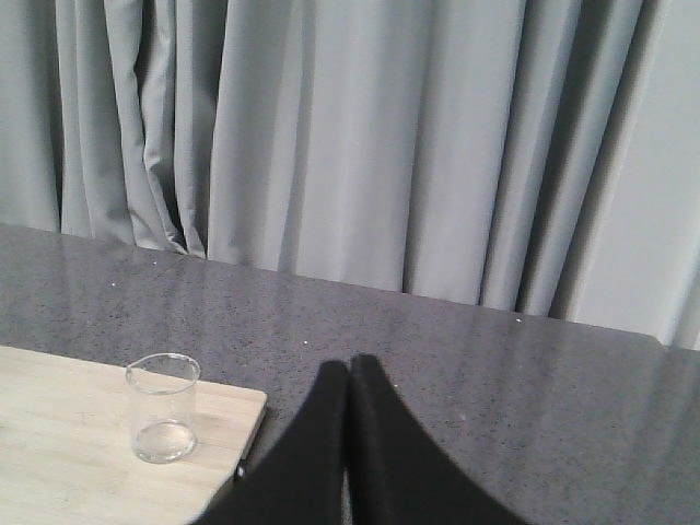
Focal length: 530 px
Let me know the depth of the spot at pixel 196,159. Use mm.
742
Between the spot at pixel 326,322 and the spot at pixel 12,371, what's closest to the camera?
spot at pixel 12,371
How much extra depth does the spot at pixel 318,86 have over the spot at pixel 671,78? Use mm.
103
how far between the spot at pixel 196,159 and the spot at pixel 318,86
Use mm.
196
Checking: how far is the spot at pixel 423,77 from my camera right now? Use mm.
700
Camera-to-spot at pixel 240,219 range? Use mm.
777
